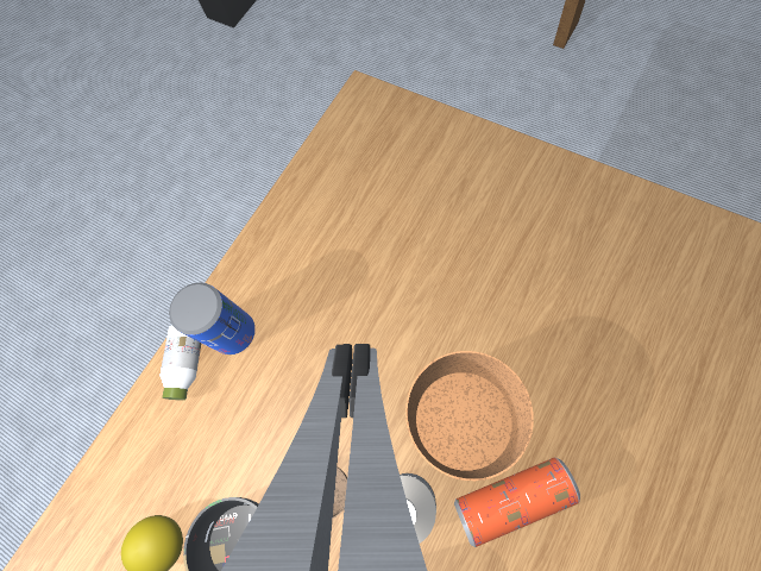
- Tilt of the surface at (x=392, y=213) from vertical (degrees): 90
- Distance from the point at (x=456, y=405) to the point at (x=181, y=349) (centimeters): 37.0
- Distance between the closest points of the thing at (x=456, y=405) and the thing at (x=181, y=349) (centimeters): 29.6
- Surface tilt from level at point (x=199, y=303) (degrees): 0
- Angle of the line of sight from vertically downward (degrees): 21
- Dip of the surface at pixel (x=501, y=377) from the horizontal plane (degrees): 86
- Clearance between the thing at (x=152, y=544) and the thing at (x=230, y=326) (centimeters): 20.7
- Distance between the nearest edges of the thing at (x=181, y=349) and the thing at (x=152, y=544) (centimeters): 13.9
